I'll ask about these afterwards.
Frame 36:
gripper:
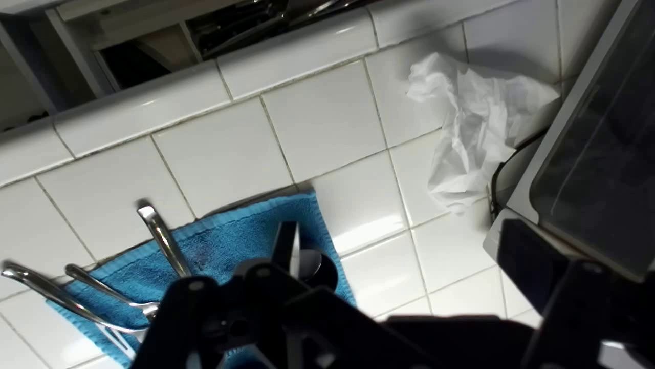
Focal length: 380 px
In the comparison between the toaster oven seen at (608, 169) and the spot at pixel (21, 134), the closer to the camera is the spot at pixel (21, 134).
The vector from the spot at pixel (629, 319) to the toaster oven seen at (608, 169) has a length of 350 mm.
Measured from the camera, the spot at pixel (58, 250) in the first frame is 382 mm away.
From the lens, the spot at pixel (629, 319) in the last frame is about 112 mm away.
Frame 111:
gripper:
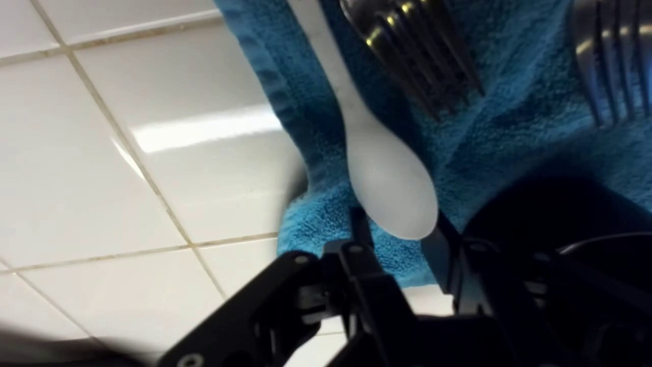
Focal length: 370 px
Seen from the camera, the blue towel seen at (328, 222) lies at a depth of 170 mm.
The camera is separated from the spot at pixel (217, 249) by 208 mm.
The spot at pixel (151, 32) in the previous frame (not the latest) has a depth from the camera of 454 mm.
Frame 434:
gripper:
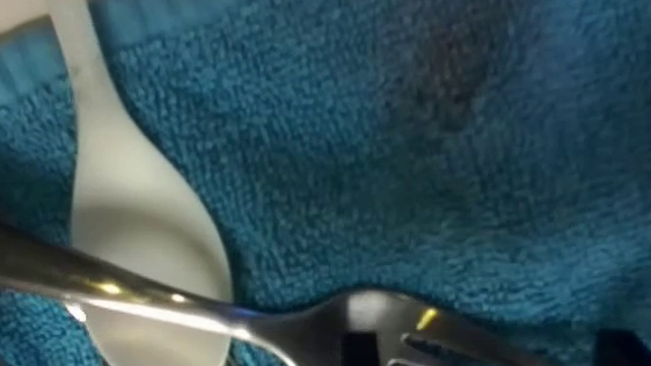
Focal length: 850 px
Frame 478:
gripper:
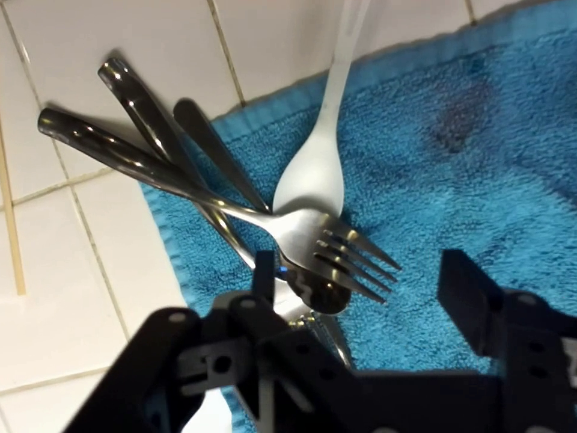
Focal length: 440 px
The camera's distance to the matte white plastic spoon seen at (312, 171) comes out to 210 mm.
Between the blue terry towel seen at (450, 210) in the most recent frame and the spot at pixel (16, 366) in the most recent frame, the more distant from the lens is the spot at pixel (16, 366) in the most recent frame.
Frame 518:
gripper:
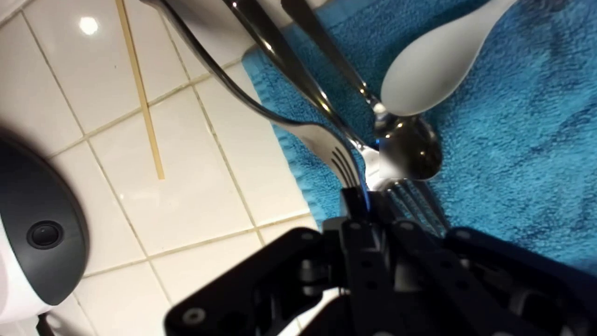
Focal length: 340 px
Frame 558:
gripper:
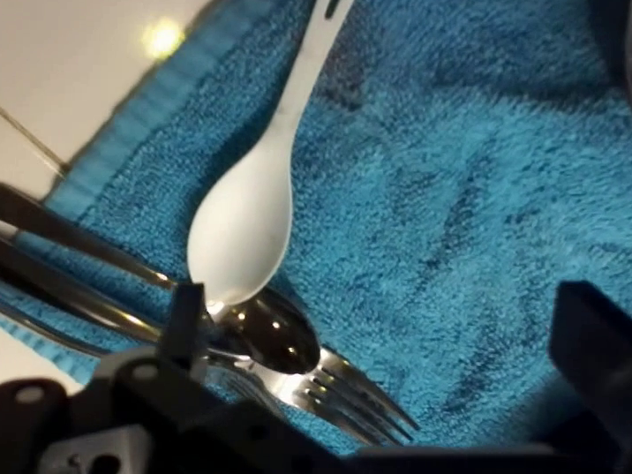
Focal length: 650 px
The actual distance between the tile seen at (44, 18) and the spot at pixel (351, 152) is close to 107 mm.
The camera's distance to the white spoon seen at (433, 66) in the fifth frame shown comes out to 173 mm.
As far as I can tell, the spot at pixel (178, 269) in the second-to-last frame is 285 mm from the camera.
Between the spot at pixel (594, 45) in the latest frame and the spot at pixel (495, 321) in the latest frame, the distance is 101 mm.
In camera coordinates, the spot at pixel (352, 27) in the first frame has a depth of 358 mm.
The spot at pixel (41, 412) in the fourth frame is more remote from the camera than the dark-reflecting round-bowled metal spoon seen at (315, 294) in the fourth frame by 61 mm.
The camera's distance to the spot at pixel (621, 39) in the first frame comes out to 400 mm.
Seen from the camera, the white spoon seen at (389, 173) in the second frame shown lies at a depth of 138 mm.
